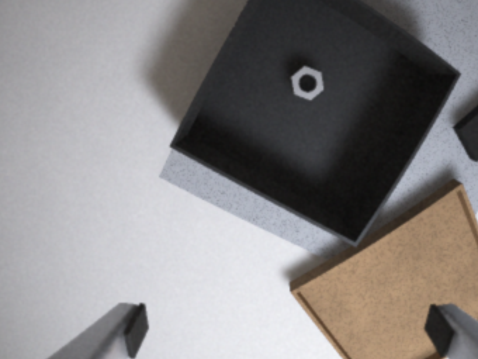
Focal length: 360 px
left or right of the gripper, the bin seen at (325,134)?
Right.
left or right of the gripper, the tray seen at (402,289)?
Right.
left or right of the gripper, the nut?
Right.
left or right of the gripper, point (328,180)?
Right.
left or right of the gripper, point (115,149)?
Left.
